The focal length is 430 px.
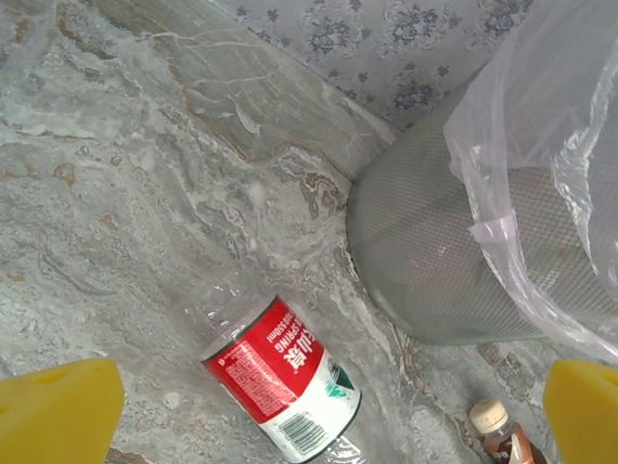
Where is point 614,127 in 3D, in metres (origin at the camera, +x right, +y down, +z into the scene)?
(0.139, -0.048, 0.185)

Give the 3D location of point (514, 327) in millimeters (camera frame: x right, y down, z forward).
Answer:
(147, 69, 298)

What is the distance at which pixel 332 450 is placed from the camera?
1.056 feet

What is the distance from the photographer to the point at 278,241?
361 mm

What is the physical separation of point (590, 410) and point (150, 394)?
0.260 metres

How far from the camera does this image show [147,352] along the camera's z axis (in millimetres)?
283

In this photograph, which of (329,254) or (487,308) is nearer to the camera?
(487,308)

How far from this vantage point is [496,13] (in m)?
0.375

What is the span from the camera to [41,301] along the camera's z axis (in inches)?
10.31

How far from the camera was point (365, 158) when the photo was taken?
0.451 m

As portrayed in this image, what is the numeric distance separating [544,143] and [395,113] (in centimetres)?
30.8

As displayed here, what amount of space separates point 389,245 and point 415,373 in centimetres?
13.1

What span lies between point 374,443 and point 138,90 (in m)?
0.342

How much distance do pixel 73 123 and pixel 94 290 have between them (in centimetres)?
12.2

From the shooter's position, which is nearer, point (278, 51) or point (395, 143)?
point (395, 143)

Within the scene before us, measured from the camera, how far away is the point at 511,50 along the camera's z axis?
9.87 inches

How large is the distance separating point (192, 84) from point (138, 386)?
245 millimetres

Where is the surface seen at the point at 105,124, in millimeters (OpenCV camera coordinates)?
(-150, -80, 318)

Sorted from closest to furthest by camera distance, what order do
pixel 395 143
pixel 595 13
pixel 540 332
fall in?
pixel 595 13, pixel 540 332, pixel 395 143

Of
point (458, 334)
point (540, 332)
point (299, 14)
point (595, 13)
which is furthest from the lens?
point (299, 14)

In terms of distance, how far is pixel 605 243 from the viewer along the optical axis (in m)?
0.202

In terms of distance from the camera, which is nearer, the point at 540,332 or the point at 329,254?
the point at 540,332

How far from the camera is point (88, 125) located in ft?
1.021
